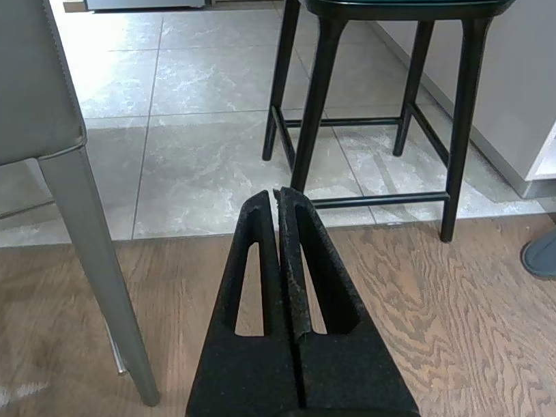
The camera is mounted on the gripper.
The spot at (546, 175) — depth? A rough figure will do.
About 108 centimeters
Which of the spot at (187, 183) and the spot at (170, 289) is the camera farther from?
The spot at (187, 183)
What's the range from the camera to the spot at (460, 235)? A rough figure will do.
About 108 centimeters
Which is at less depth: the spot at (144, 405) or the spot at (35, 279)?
The spot at (144, 405)
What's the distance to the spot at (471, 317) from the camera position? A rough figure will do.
About 90 centimeters
